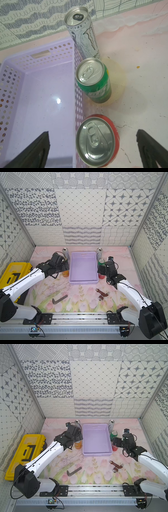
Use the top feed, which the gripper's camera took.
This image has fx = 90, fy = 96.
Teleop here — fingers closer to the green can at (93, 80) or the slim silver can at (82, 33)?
green can
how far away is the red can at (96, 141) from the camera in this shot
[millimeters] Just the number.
126
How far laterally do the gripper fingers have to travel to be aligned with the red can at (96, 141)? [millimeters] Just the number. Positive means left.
-4
